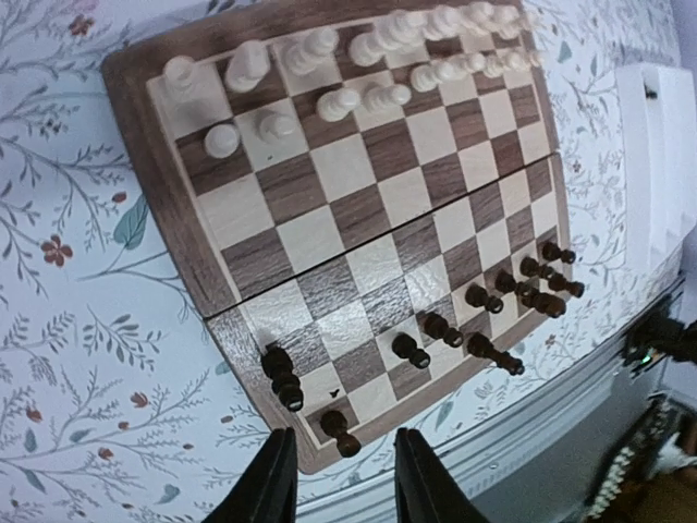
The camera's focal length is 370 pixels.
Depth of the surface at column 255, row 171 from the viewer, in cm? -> 17.6 cm
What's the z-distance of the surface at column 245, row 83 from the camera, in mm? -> 156 mm
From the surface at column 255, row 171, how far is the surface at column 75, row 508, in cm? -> 29.0 cm
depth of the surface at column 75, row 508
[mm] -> 189 mm
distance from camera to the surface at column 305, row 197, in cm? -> 18.9 cm
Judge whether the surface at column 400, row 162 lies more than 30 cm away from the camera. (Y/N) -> N
